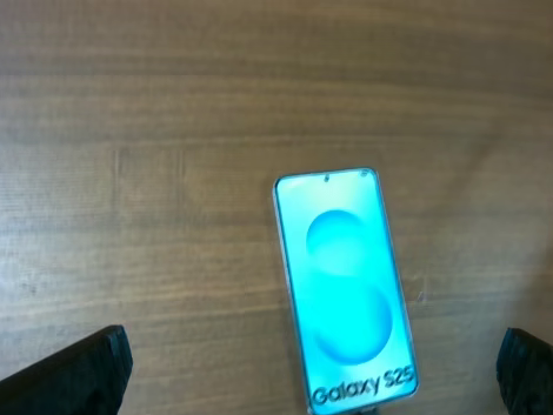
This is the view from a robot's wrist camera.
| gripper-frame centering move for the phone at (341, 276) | 0.5 in to the right, 2.7 in down. |
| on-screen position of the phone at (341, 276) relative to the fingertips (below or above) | Above. |
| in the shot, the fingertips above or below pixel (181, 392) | Above. |
